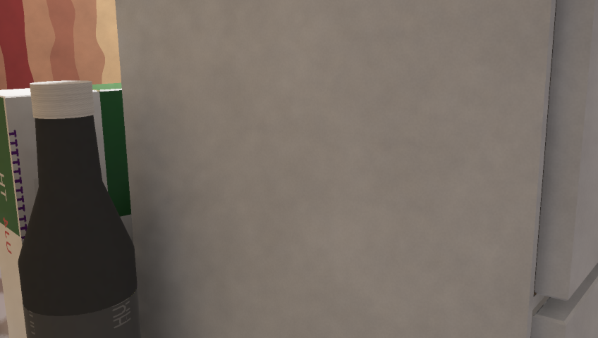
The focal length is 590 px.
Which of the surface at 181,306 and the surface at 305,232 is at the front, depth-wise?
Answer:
The surface at 305,232.
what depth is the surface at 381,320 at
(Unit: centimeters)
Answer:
26.1 cm.
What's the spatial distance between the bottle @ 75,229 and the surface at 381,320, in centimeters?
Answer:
16.0 cm.
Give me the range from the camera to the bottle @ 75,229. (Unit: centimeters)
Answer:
30.1 cm.
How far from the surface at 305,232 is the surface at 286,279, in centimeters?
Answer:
3.0 cm.
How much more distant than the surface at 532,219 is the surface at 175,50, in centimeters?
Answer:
10.2 cm.
